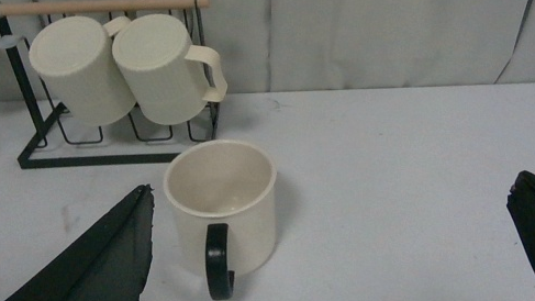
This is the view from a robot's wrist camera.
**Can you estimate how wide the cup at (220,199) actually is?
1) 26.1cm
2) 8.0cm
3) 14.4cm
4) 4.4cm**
2

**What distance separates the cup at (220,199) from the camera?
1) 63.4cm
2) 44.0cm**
2

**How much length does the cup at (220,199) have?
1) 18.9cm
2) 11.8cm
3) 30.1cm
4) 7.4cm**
2

